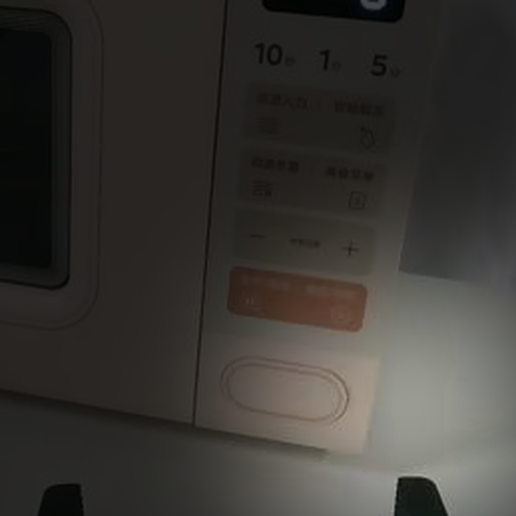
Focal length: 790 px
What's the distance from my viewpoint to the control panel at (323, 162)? 313 mm.
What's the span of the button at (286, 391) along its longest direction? Probably 57 mm.
